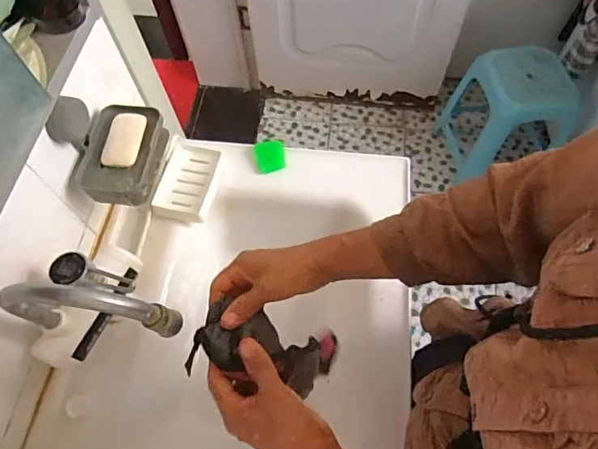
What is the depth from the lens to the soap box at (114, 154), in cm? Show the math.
Edge pixels: (139, 106), (105, 204)
True span across the view ≈ 14.4 cm
Apparent span = √((139 − 105)² + (204 − 106)²) = 104 px
Focal length ≈ 450 px
Distance = focal length × true span / apparent span = 450 × 14.4 / 104 = 62.3 cm
